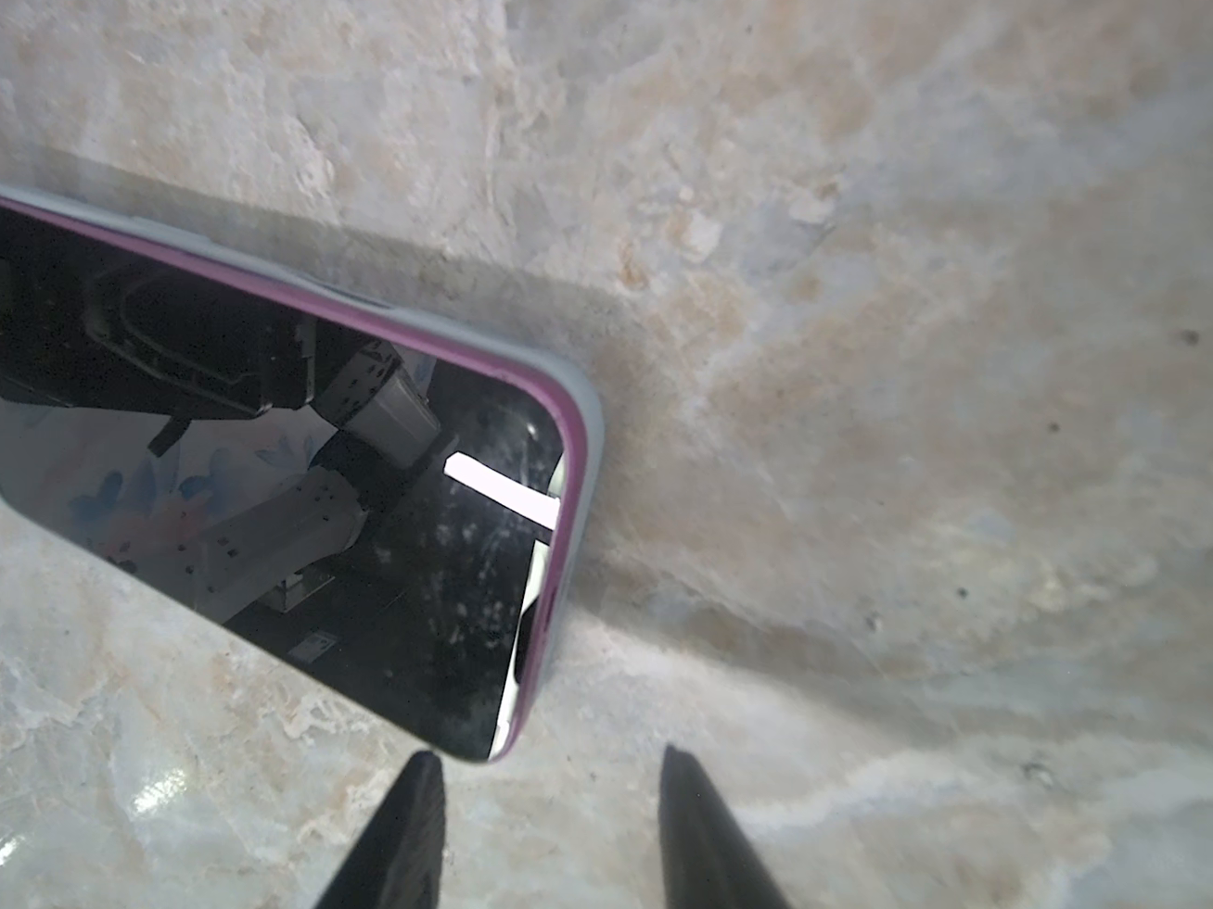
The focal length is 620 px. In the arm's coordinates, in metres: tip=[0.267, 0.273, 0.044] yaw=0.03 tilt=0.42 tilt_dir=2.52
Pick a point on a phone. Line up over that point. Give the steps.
Phone: pixel (323, 460)
Going straight down, the gripper lands at: (596, 671)
Error right in the image ≈ -0.046 m
Error up in the image ≈ 0.041 m
Image right, in the arm's axes = (cos(yaw), sin(yaw)) = (cos(0.03), sin(0.03)) = (1.000, 0.030)
Image up, in the arm's axes = (-sin(yaw), cos(yaw)) = (-0.030, 1.000)
Move = error right × image right + error up × image up = -0.046 × (1.000, 0.030) + 0.041 × (-0.030, 1.000) = (-0.047, 0.040) m
Goal = tip + move = (0.267, 0.273) + (-0.047, 0.040) = (0.220, 0.313) m
Distance to move = √((-0.047)² + 0.040²) = 0.062 m
Lined up already (within 0.02 m)? 0.062 ≥ 0.02, so no
